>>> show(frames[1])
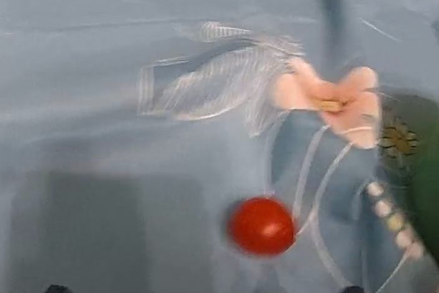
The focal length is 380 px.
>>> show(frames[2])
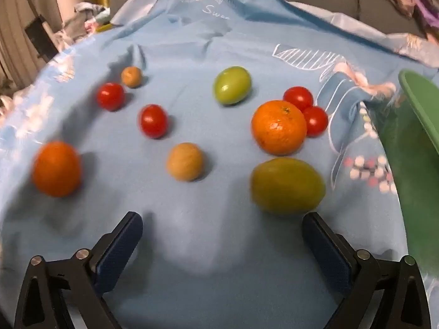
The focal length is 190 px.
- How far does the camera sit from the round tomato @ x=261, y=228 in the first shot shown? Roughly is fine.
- 0.17 m.
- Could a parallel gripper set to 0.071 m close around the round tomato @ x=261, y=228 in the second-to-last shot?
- Yes.
